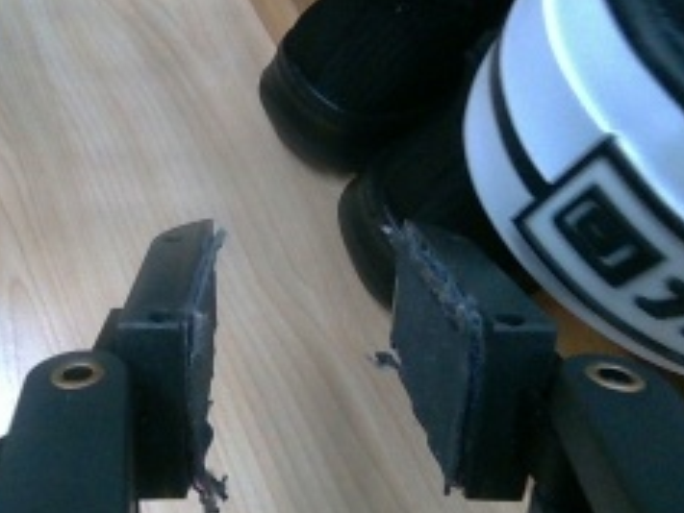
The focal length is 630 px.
Prompt: How far apart, point to point, are the spot at (235, 234) and the spot at (347, 422)?
[A] 8.3 in
[B] 1.1 in
[C] 2.1 in
[D] 4.2 in
Response: D

Prompt: How far does the spot at (316, 194) lie from the point of view of this shot?
[A] 7.0 in
[B] 13.2 in
[C] 1.9 in
[D] 3.7 in
Response: B

Prompt: The spot at (186, 41) is how far from the camera?
[A] 25.1 in
[B] 14.4 in
Response: B

